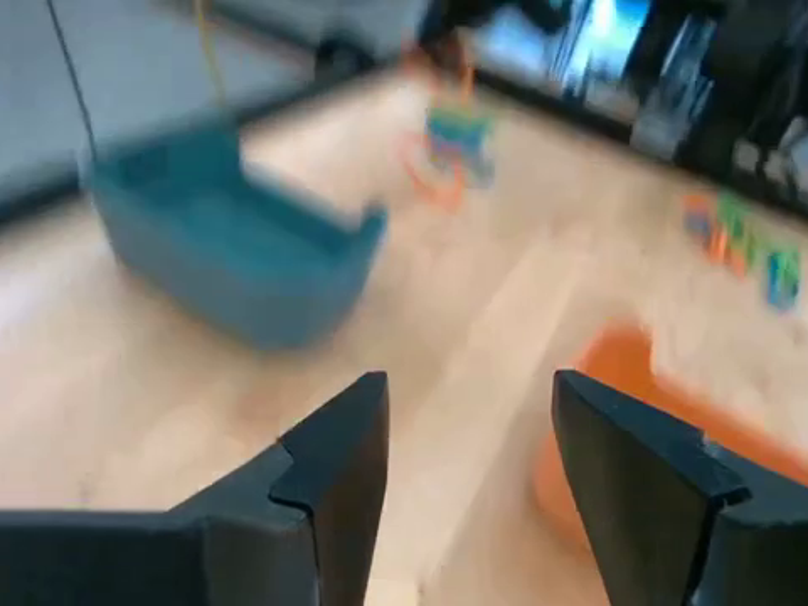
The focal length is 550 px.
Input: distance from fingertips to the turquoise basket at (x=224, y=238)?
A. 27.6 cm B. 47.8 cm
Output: A
